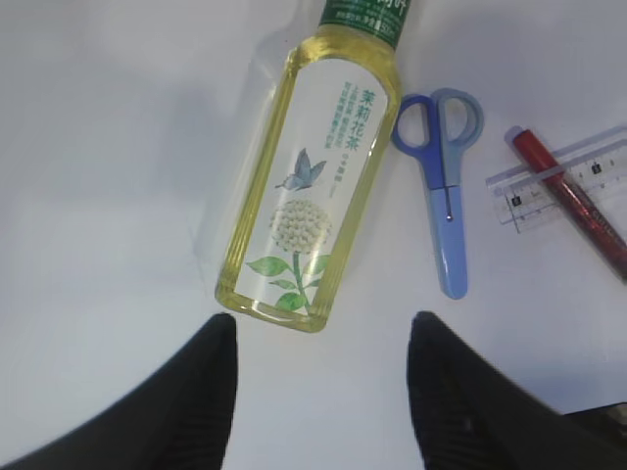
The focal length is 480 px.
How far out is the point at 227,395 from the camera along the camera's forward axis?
0.357ft

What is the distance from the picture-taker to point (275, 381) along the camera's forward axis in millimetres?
295

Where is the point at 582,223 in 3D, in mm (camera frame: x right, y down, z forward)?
(159, 3, 287)

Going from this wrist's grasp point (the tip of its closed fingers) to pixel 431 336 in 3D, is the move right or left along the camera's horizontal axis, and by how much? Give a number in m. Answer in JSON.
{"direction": "right", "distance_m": 0.023}

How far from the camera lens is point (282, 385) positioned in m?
0.295

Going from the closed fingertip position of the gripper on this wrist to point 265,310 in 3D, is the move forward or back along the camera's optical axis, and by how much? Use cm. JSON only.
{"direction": "forward", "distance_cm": 10.6}

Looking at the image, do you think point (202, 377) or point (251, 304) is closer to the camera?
point (202, 377)

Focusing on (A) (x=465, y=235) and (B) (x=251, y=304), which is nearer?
(B) (x=251, y=304)

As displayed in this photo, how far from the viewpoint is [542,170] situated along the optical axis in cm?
28.1

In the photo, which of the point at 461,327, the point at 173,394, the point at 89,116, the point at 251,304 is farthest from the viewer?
the point at 461,327

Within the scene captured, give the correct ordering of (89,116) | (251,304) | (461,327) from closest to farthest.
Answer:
(251,304)
(89,116)
(461,327)

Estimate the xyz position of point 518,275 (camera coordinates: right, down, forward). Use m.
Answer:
(0.126, 0.035, 0.297)

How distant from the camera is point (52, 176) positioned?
27.4 centimetres

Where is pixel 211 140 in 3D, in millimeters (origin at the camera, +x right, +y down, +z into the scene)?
(-59, -45, 277)

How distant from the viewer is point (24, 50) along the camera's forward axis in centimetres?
26.6

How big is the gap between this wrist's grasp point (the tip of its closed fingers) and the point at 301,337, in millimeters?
178

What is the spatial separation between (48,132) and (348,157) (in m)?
0.173

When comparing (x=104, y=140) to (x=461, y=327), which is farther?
(x=461, y=327)

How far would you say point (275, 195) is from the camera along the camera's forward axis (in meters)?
0.223

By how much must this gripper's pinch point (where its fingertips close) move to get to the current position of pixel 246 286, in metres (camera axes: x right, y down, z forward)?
(-0.034, 0.000, 0.106)

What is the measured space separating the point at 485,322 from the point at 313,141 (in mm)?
166

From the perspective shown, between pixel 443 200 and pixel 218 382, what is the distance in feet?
0.688

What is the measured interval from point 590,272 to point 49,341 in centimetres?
32.8

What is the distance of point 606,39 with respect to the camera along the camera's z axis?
285 mm

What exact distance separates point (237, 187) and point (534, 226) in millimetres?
180

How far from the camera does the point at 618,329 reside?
30.6 centimetres

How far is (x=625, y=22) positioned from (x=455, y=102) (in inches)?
4.36
